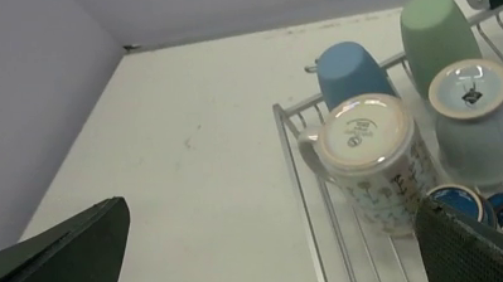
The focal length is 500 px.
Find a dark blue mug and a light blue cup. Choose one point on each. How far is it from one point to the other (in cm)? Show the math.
Dark blue mug: at (463, 195), depth ≈ 38.6 cm
Light blue cup: at (348, 72), depth ≈ 48.6 cm
Offset across the image ≈ 13.3 cm
Depth offset = 48.6 - 38.6 = 10.0 cm
Straight-line distance = √(offset across the image² + depth offset²) = √(13.3² + 10.0²) = 16.6 cm
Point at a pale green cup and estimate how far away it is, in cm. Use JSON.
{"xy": [435, 30], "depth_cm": 47.2}
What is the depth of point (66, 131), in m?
0.981
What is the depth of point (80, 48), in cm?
101.7
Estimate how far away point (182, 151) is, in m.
0.783
